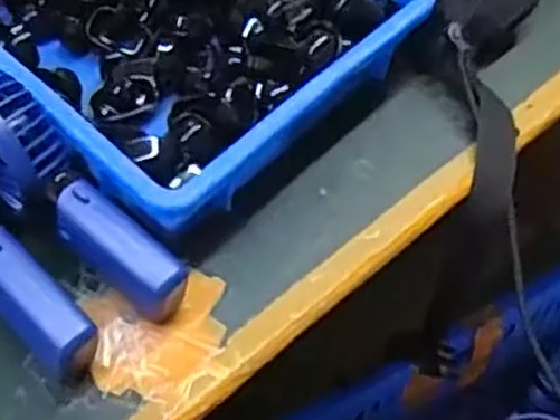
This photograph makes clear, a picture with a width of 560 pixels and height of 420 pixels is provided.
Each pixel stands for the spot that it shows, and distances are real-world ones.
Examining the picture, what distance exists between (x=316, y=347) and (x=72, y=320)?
33.3 centimetres

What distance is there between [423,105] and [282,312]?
0.176 m

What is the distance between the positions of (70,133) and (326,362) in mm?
354

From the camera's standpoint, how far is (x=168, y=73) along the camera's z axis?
505 mm

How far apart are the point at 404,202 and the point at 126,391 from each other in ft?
0.650

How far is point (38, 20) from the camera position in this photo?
52.5 cm

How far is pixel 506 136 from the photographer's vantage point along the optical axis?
1.701 feet

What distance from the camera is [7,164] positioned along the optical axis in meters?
0.416

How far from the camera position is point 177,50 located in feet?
1.654

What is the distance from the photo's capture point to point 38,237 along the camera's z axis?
451mm

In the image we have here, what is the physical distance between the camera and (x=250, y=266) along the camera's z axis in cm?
47.2

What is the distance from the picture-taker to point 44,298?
15.80 inches

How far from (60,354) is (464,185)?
10.36 inches

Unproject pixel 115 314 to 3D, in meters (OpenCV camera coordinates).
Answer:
(-0.092, 0.057, 0.441)

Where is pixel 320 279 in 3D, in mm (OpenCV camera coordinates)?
(21, 39, 462)

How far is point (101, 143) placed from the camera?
43.3 cm

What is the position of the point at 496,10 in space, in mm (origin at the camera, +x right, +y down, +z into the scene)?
(144, -135, 546)
